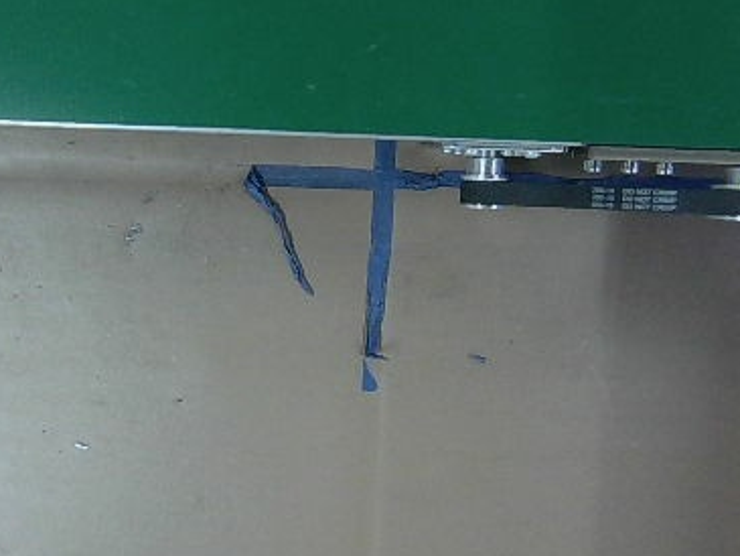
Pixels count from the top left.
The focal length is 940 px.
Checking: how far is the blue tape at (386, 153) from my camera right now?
44.2 cm
